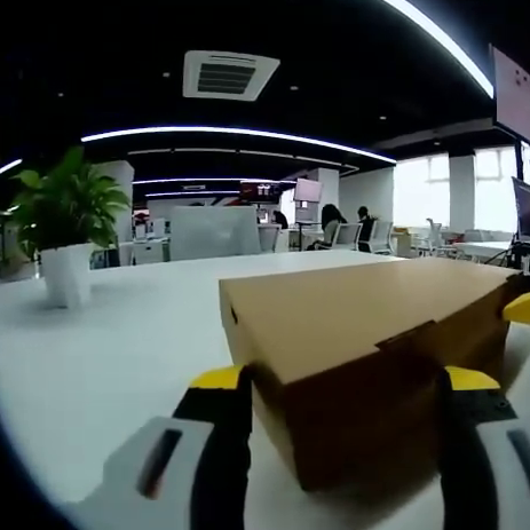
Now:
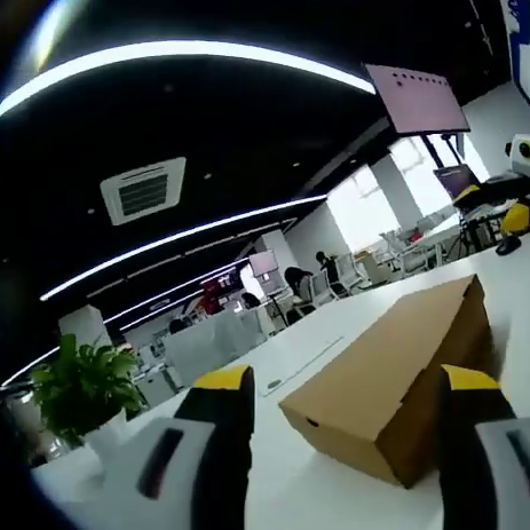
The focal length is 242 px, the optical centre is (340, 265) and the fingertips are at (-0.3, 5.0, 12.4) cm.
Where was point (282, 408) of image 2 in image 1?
[220, 286]
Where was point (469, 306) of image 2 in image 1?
[488, 308]
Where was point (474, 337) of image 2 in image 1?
[487, 340]
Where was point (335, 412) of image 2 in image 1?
[271, 320]
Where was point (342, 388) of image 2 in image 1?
[297, 298]
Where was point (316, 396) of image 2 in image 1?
[266, 292]
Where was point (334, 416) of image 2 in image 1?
[266, 323]
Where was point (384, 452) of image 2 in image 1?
[286, 419]
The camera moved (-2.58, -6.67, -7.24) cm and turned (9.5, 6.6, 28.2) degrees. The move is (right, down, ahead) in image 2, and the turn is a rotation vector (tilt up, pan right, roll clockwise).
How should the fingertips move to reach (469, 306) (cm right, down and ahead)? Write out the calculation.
Same point in image 1: (488, 308)
Lens distortion: too large to triangulate
Depth by eye: about 29.1 cm
Right of the camera: about 17.6 cm
Down from the camera: about 5.6 cm
From the fingertips = (right, down, depth) - fingertips = (17.6, 5.6, 29.1) - (-0.3, 5.0, 12.4) = (17.9, 0.6, 16.7) cm
Between the fingers? no
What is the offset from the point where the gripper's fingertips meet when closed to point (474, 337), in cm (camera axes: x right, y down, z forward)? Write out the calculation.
Same point in image 1: (487, 340)
Lens distortion: too large to triangulate
Depth by eye: about 28.4 cm
Right of the camera: about 18.4 cm
Down from the camera: about 9.8 cm
From the fingertips = (right, down, depth) - fingertips = (18.4, 9.8, 28.4) - (-0.3, 5.0, 12.4) = (18.7, 4.8, 16.0) cm
Between the fingers? no
